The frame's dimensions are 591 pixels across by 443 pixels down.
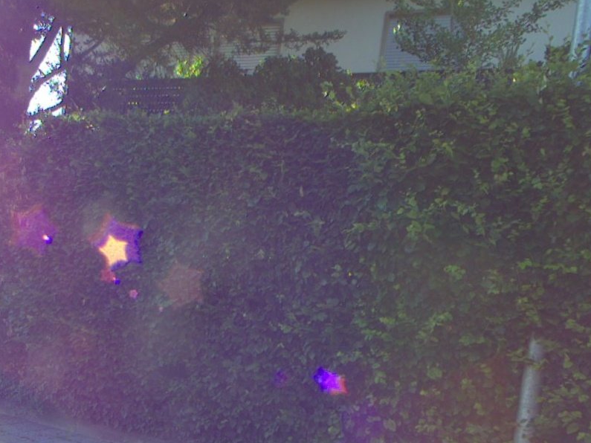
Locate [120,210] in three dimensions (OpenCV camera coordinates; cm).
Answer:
(-154, -10, 636)

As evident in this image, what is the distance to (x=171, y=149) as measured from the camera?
20.5ft

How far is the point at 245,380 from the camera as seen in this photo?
5.81m

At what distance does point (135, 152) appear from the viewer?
6.30 metres

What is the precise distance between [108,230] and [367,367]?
2.54 meters

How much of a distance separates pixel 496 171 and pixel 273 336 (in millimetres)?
1965

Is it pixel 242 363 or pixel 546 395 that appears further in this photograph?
pixel 242 363

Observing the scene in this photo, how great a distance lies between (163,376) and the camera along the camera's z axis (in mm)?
6306

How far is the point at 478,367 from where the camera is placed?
17.1 ft

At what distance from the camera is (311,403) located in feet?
18.6

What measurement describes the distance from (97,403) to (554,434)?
3.79 m

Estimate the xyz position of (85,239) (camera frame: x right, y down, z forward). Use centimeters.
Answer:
(-188, 14, 641)

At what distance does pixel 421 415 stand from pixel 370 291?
36.6 inches

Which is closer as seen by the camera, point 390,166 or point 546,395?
point 546,395

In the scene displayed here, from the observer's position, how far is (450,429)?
17.1 feet

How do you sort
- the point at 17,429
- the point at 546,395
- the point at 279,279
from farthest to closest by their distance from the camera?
1. the point at 17,429
2. the point at 279,279
3. the point at 546,395

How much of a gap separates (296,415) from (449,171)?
2.07 metres

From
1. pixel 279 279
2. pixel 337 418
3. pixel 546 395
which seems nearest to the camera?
pixel 546 395

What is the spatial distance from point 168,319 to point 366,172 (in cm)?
202

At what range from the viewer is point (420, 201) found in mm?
5372

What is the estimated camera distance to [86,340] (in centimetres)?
636

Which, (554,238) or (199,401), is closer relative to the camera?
(554,238)

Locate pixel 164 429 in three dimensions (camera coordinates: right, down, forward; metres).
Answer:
(-1.13, 1.73, 6.15)
